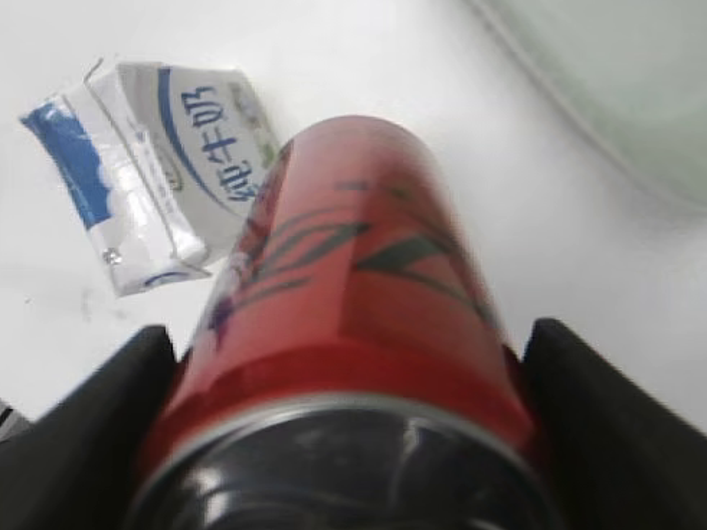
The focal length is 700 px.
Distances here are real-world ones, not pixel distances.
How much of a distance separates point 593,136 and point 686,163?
4.6 centimetres

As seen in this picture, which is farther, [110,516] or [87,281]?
[87,281]

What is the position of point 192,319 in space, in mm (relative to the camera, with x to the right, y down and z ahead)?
(-77, 26, 340)

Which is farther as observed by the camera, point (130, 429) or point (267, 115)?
point (267, 115)

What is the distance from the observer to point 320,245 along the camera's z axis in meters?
0.109

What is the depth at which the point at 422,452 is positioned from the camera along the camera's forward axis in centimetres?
7.8

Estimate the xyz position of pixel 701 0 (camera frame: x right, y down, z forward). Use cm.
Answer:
(13.2, -10.0, 26.5)

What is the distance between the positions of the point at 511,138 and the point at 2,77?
9.15 inches

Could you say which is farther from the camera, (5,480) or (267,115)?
(267,115)

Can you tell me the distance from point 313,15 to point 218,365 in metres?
0.236

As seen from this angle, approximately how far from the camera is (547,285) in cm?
30.5

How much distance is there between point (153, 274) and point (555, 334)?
0.144 m

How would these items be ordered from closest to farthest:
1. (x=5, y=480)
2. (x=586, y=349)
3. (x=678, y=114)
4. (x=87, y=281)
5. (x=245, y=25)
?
(x=5, y=480)
(x=586, y=349)
(x=678, y=114)
(x=245, y=25)
(x=87, y=281)

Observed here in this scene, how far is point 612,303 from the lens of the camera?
0.991 ft

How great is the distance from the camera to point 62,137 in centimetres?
21.5

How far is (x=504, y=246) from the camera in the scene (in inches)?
11.97

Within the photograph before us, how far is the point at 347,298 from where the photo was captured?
3.63 inches

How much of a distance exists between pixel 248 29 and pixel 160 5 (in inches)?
1.59

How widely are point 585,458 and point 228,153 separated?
19.9 cm

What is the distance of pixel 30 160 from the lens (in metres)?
0.334

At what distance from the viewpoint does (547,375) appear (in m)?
0.104

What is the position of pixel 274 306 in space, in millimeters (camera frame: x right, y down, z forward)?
(-11, 5, 95)

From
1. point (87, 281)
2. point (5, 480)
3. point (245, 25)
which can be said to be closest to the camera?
point (5, 480)
